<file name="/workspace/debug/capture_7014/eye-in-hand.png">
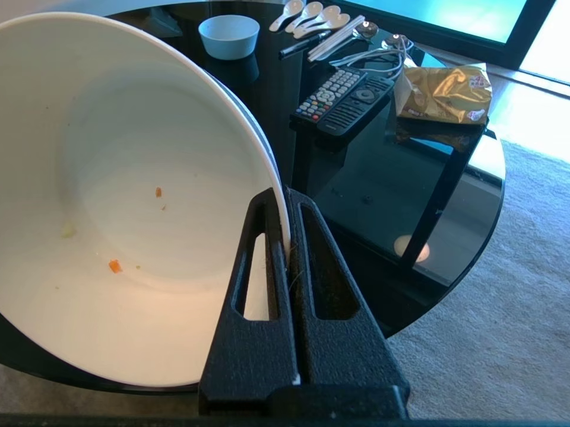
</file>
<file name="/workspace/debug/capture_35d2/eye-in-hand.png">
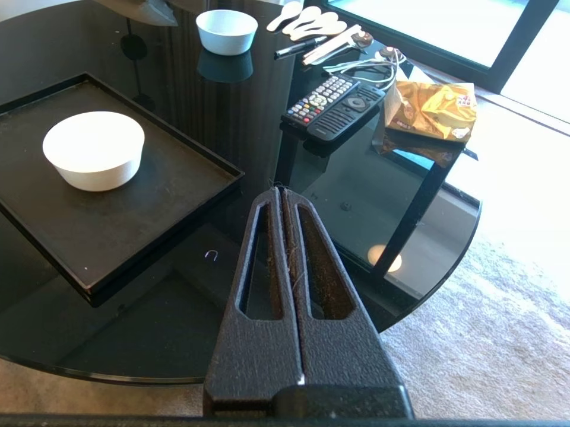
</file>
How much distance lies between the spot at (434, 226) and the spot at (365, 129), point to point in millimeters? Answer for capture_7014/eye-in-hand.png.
203 mm
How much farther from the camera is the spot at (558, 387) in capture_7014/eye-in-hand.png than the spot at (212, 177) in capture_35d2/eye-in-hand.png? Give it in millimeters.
324 mm
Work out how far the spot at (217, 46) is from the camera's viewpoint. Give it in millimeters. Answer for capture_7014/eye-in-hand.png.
732 mm
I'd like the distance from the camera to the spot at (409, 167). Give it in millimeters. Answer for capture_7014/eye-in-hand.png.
566 mm
